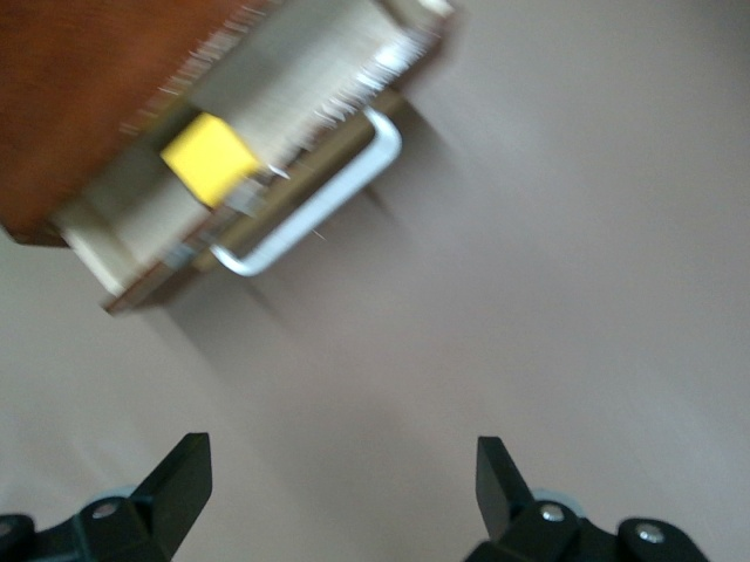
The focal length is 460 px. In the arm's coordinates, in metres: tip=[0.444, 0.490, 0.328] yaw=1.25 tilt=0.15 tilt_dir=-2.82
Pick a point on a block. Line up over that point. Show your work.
Block: pixel (209, 156)
Going straight down, the gripper lands at: (393, 337)
Gap right in the image ≈ -0.125 m
Gap up in the image ≈ 0.155 m
Image right, in the arm's axes = (cos(yaw), sin(yaw)) = (cos(1.25), sin(1.25)) = (0.315, 0.949)
Image up, in the arm's axes = (-sin(yaw), cos(yaw)) = (-0.949, 0.315)
Move = gap right * image right + gap up * image up = -0.125 * (0.315, 0.949) + 0.155 * (-0.949, 0.315) = (-0.186, -0.070) m
Goal = tip + move = (0.444, 0.490) + (-0.186, -0.070) = (0.258, 0.420) m
Distance to move = sqrt((-0.186)^2 + (-0.070)^2) = 0.199 m
Lined up before moving (within 0.02 m)? 0.199 >= 0.02, so no
